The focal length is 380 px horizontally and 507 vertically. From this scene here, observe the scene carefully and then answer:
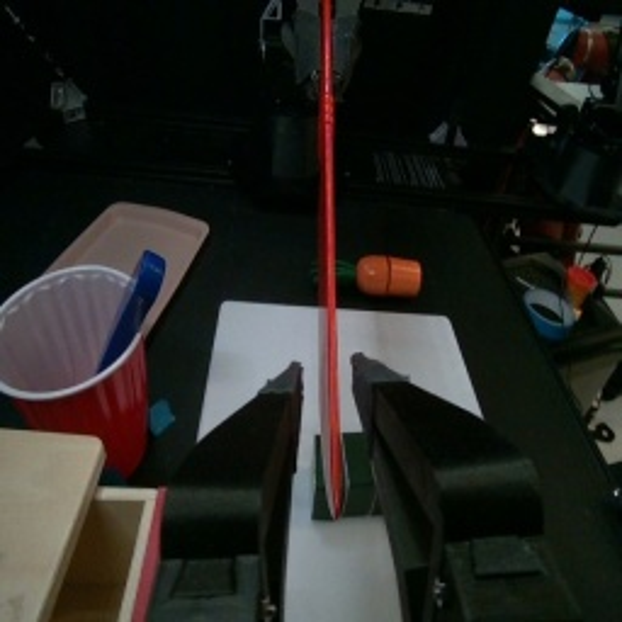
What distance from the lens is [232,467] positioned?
0.08 m

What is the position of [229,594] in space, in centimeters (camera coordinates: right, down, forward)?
(-1.5, 3.8, 6.7)

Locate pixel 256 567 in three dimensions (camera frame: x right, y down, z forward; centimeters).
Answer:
(-1.1, 3.6, 7.0)

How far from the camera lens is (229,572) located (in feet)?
0.23

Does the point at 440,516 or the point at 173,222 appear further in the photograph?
the point at 173,222

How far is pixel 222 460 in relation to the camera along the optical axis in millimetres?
81

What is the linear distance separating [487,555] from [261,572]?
0.04 metres

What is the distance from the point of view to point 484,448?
0.261 ft

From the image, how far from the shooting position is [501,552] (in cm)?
7.0

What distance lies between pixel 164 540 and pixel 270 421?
0.111 feet

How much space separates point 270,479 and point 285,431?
0.91 inches

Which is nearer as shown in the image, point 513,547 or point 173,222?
point 513,547

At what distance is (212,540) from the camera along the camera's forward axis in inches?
2.74

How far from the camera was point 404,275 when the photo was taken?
386 millimetres

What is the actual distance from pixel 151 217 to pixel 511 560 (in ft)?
1.54

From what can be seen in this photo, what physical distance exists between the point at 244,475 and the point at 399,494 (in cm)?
5.5

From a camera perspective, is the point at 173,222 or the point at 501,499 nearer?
the point at 501,499

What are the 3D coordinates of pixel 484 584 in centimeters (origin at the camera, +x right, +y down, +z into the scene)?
(3.1, 3.7, 6.7)

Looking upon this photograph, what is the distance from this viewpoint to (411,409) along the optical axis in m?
0.10

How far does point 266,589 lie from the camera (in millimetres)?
74
